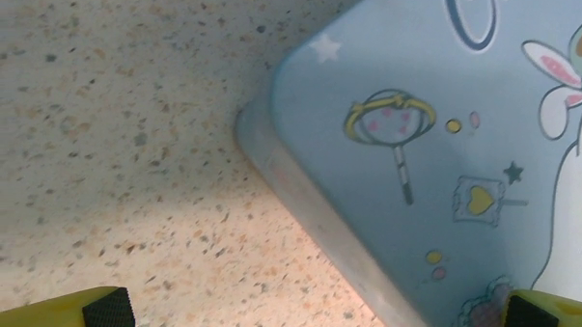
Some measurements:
Prompt: How far is the tin at (415,132) displaced sideways from the gripper fingers in centimetres? A rough figure will do. Answer in a sentence.
Response: The side offset from the fingertips to the tin at (415,132) works out to 2cm to the right.

Prompt: Up or down, and how much, to bring the fingers in line with the tin at (415,132) in the wrist camera picture in centimetres? A rough figure will do. Answer in a sentence.
Response: The gripper's vertical error to the tin at (415,132), expressed in its own frame, is 4cm up.

Prompt: How far must I push the gripper forward so the fingertips line up with the tin at (415,132) in centimetres? A rough figure will do. Answer in a sentence.
Response: Along the gripper's pointing direction, the tin at (415,132) lies ahead of the fingertips by 1cm.

